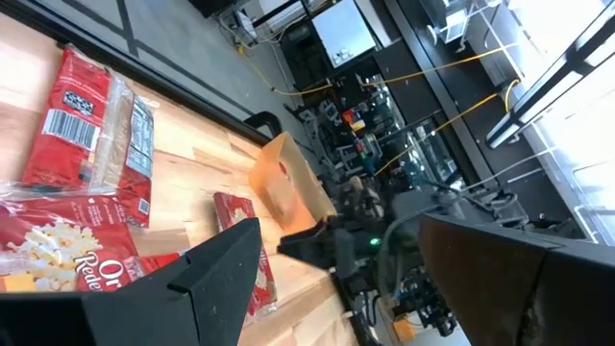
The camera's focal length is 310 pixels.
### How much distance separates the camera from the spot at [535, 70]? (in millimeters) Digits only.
3092

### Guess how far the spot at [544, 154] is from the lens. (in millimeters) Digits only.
3368

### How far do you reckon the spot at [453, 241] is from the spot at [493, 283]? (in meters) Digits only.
0.016

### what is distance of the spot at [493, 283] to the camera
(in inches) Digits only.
2.7

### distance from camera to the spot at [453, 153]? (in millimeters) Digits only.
3490

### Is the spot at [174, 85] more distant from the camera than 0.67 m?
Nope.

